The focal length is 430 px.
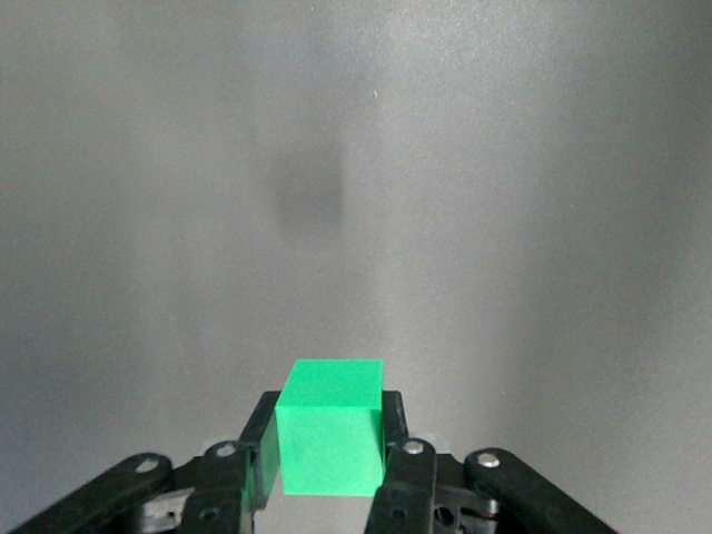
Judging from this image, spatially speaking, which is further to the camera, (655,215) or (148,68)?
(655,215)

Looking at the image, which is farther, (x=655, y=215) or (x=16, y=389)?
(x=16, y=389)

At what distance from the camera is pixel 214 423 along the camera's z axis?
0.999 feet

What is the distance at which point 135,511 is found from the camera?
10.0 cm

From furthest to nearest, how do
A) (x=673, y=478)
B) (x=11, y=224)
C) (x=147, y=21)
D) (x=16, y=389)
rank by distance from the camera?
1. (x=673, y=478)
2. (x=16, y=389)
3. (x=11, y=224)
4. (x=147, y=21)

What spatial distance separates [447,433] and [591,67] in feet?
0.82

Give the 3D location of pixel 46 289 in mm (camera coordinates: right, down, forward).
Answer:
(-201, 12, 275)

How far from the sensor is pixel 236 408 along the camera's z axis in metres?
0.30

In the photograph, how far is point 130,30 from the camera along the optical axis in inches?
9.14

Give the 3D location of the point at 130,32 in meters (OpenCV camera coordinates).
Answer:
(-0.125, -0.130, 0.233)

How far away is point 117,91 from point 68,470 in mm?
270

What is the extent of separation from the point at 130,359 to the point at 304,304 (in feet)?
0.41

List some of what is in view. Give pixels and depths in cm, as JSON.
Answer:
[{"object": "green cube", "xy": [332, 434], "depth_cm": 13.9}]

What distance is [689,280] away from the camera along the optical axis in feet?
0.91

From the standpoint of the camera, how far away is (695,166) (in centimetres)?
25.6

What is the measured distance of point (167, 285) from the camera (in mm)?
275

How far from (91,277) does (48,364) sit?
0.07m

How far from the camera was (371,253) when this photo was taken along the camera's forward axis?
0.27 meters
